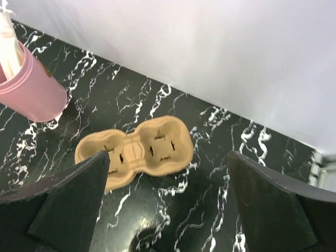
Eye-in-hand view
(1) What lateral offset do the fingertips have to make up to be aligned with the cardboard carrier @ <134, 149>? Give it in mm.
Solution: 64 mm left.
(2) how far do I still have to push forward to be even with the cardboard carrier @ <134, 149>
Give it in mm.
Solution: 132 mm.
